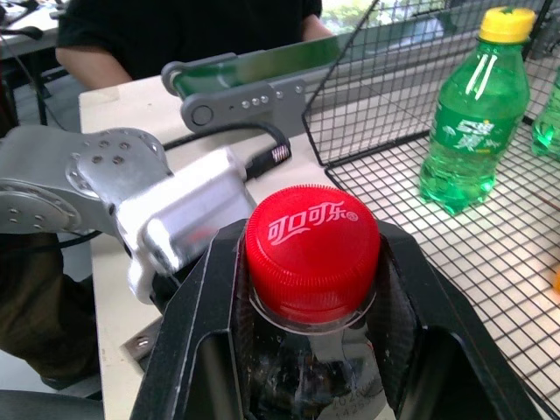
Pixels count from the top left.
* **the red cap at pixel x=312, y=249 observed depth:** 7 centimeters
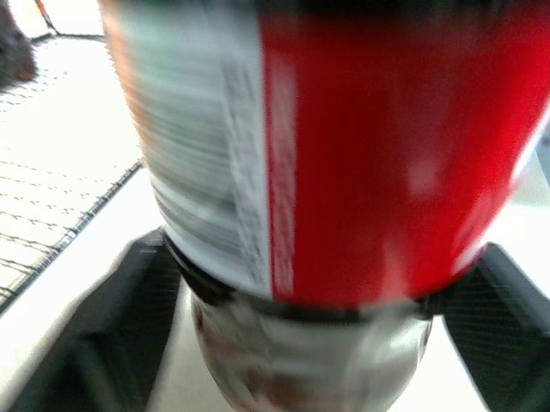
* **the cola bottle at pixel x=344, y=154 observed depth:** 4 centimeters
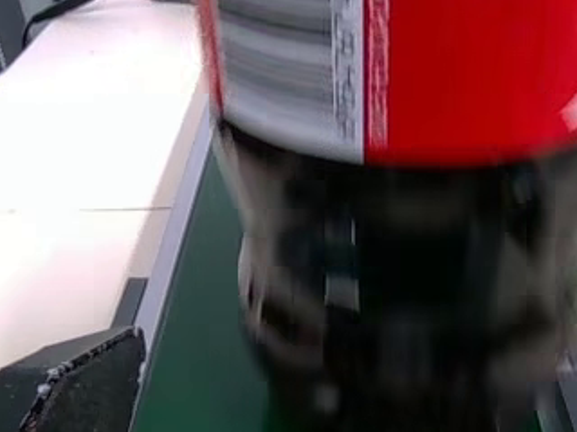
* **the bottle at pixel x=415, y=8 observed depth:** 8 centimeters
